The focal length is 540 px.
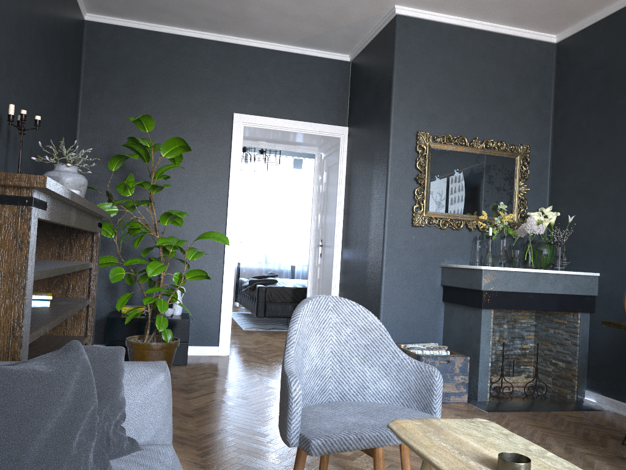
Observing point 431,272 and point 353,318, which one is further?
point 431,272

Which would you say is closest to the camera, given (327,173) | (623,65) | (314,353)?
(314,353)

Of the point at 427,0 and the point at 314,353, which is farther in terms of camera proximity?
the point at 427,0

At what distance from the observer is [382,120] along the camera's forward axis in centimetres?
451

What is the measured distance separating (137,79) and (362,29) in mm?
2070

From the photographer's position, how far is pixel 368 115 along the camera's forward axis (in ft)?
15.8

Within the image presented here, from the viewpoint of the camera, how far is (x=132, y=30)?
4.92 meters

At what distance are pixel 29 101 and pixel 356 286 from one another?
2.91m

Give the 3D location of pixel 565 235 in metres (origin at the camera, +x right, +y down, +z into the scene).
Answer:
(2.08, -0.07, 4.46)

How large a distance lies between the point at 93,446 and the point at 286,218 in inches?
342

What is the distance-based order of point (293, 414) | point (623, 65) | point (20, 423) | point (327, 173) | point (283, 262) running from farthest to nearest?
point (283, 262)
point (327, 173)
point (623, 65)
point (293, 414)
point (20, 423)

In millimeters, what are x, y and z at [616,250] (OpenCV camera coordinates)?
(2206, 50, 3940)

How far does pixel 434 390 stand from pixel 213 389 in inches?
85.2

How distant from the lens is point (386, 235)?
4.31m

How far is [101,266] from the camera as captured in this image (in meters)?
4.04

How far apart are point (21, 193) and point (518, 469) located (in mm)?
1641

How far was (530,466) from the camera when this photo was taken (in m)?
1.14

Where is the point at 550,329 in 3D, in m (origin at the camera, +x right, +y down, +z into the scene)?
(1.93, 0.70, 4.40)

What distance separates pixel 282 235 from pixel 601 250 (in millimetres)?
6423

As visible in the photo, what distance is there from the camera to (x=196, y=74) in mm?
5059

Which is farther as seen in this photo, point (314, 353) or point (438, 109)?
point (438, 109)

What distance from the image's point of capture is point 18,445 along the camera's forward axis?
101cm

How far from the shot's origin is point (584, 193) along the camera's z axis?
4289 millimetres
